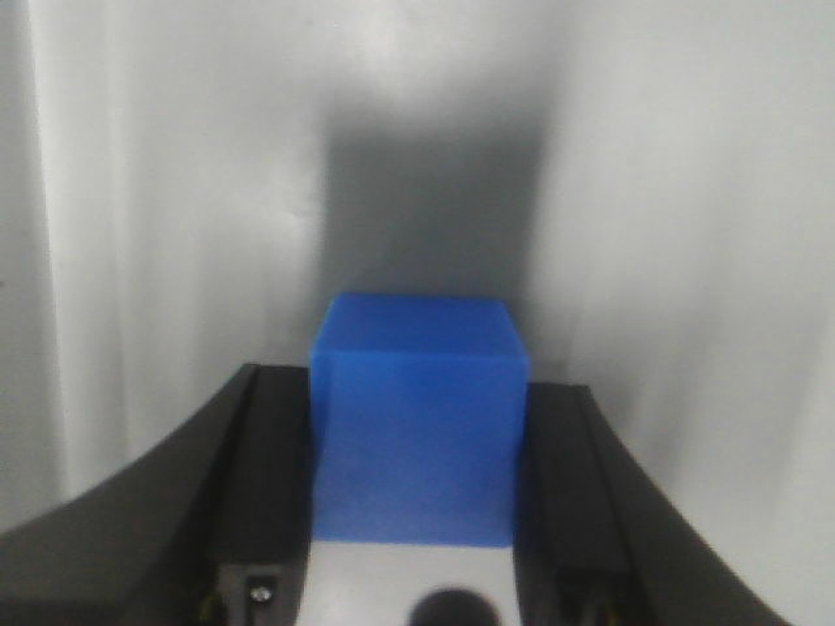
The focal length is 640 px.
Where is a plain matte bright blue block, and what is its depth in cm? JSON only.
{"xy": [419, 377], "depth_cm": 10.2}
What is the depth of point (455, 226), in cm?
13.2
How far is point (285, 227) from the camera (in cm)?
13.1
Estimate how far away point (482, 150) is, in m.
0.128
